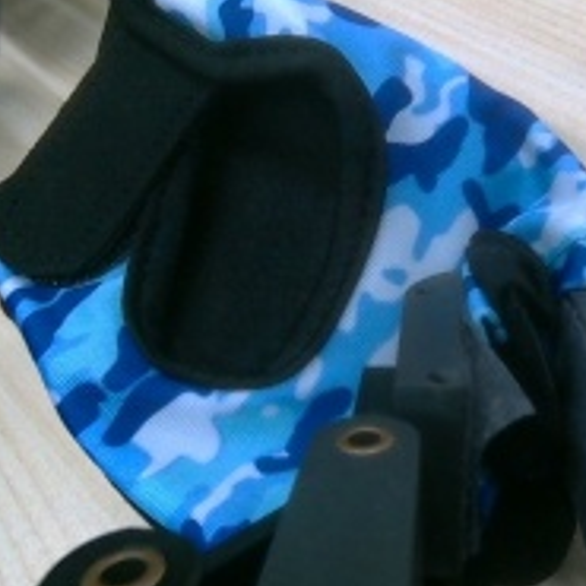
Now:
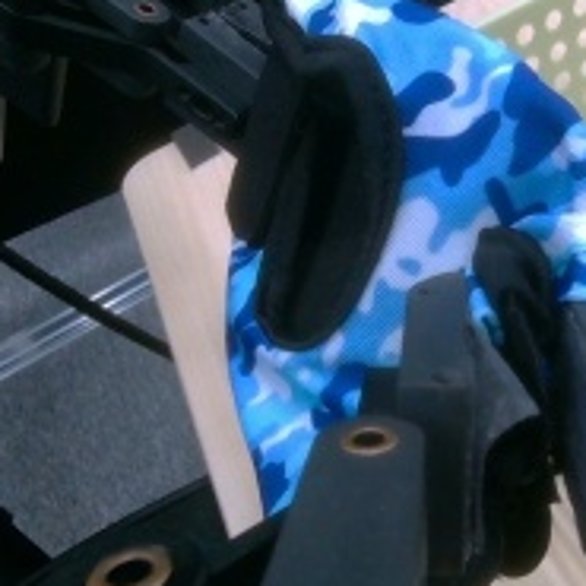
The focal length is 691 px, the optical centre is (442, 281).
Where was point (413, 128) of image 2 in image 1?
moved
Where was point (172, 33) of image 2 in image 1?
moved
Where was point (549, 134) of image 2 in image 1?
moved
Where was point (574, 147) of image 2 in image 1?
moved
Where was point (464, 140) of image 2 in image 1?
moved
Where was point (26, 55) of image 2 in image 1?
out of view
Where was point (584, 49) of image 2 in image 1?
out of view
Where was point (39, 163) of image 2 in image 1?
out of view
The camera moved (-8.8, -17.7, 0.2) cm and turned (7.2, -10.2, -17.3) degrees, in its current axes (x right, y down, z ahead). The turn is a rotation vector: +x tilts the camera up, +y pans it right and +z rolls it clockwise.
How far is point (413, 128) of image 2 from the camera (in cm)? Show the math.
Same point in image 1: it moved, so can't triangulate
Depth ~ 9.8 cm
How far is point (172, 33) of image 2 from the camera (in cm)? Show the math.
Same point in image 1: it moved, so can't triangulate
Depth ~ 15.9 cm
